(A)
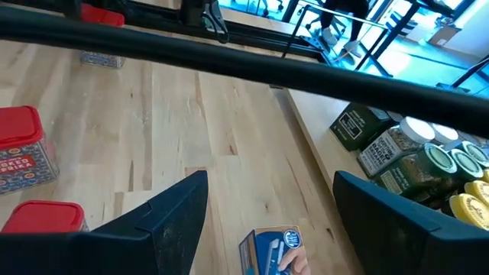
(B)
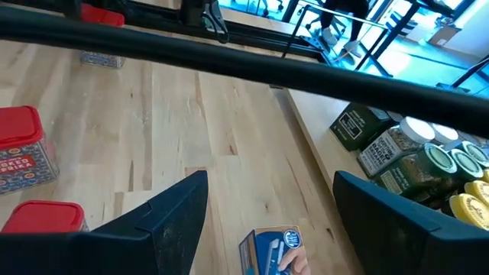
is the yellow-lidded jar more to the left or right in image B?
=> Right
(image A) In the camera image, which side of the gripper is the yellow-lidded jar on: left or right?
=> Right
